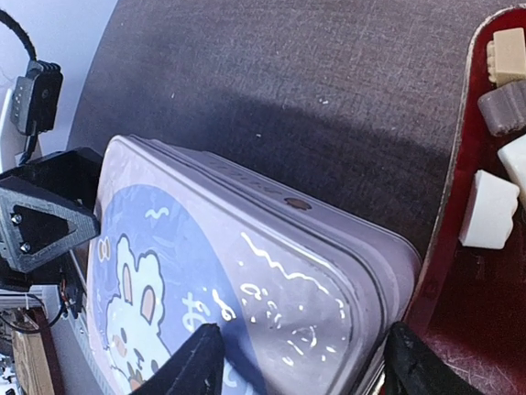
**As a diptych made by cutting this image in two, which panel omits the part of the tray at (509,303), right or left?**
left

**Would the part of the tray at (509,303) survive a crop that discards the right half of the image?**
no

